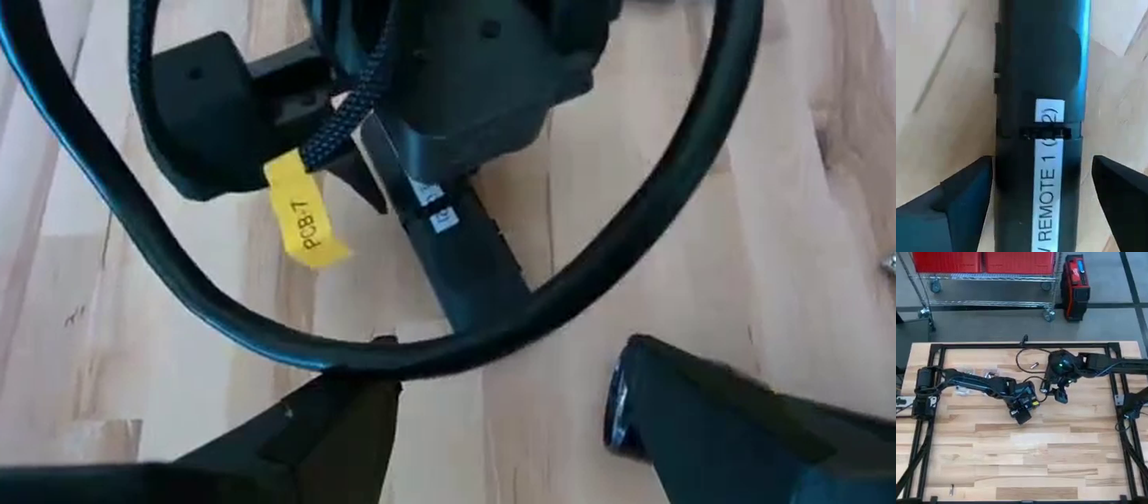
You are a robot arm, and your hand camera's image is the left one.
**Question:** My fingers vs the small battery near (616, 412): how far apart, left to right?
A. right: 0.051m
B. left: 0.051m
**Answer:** A. right: 0.051m

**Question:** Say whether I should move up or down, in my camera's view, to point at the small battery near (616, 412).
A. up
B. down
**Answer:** B. down

